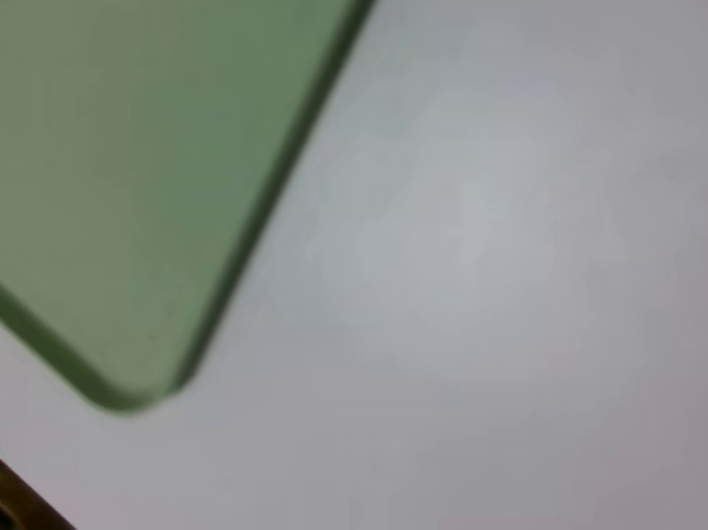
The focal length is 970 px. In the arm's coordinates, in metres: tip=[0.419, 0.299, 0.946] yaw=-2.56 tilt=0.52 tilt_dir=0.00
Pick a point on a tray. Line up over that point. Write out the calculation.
Tray: at (61, 50)
Going straight down, the gripper lands at: (639, 167)
Error right in the image: about -0.239 m
Error up in the image: about 0.037 m
Image right, in the arm's axes = (cos(yaw), sin(yaw)) = (cos(-2.56), sin(-2.56)) = (-0.836, -0.549)
Image up, in the arm's axes = (-sin(yaw), cos(yaw)) = (0.549, -0.836)
Move = error right * image right + error up * image up = -0.239 * (-0.836, -0.549) + 0.037 * (0.549, -0.836) = (0.220, 0.100) m
New position = tip + move = (0.419, 0.299) + (0.220, 0.100) = (0.639, 0.399) m
Distance to move = sqrt(0.220^2 + 0.100^2) = 0.242 m
Lined up before moving (within 0.02 m)? 0.242 >= 0.02, so no
